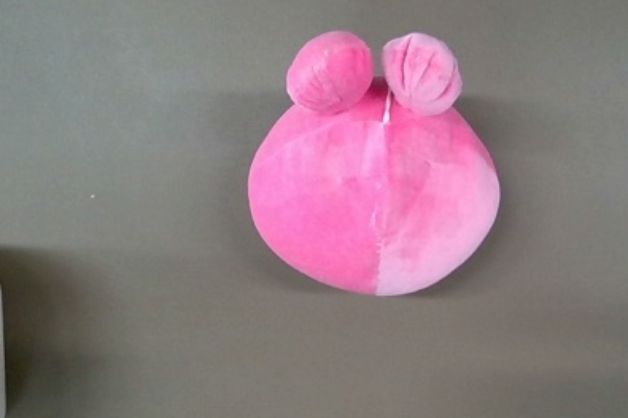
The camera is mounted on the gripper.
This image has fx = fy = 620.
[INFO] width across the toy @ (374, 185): 176 millimetres
